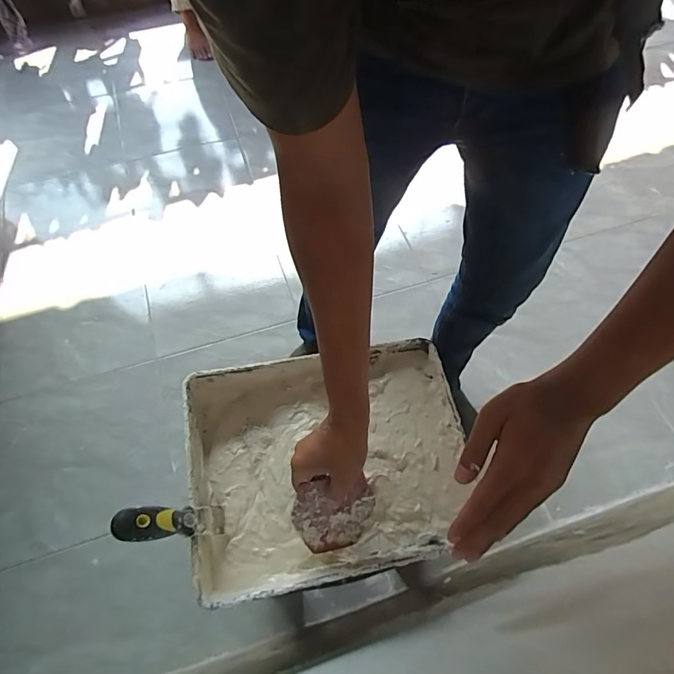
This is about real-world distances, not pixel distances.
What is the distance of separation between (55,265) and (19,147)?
56.0cm

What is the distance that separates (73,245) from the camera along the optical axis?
1327 millimetres

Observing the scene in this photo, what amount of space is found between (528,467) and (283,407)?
34.7 centimetres

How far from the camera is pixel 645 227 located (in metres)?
1.377

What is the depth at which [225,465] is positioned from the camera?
576 mm

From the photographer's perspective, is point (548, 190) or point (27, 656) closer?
point (548, 190)

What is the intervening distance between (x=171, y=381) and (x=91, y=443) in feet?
0.759

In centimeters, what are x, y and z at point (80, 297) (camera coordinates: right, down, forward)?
(-73.1, -11.3, 123.0)

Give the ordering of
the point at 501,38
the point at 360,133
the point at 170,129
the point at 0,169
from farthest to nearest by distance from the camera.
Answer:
the point at 170,129
the point at 0,169
the point at 501,38
the point at 360,133

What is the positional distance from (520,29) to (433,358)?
388 millimetres

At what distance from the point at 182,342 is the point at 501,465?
3.255ft

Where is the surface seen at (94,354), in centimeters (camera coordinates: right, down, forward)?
(-64.5, 4.6, 114.4)

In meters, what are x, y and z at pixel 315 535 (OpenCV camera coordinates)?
(-0.025, 0.232, 0.504)

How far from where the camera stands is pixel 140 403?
106.3cm

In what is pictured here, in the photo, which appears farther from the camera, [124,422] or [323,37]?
[124,422]

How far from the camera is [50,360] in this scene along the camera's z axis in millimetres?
1125

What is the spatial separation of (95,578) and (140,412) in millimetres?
355

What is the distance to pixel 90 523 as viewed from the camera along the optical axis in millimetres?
938

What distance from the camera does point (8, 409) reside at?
41.05 inches

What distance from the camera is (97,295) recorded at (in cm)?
123.3

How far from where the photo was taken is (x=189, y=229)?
53.44 inches

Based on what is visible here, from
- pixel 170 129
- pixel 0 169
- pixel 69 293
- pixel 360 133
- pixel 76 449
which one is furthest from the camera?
pixel 170 129

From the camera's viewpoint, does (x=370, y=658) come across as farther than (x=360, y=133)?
Yes
